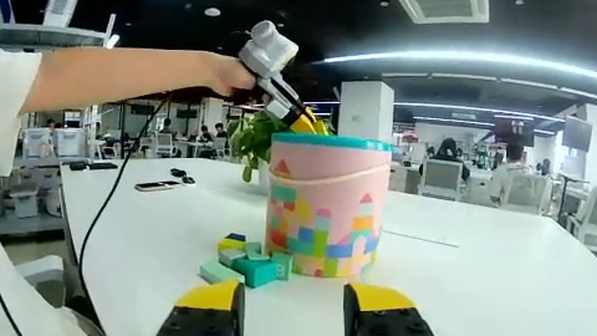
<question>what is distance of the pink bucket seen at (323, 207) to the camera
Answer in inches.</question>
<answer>The pink bucket seen at (323, 207) sits about 13.5 inches away.</answer>
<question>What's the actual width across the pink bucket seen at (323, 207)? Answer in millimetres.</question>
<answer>Looks like 172 millimetres.</answer>
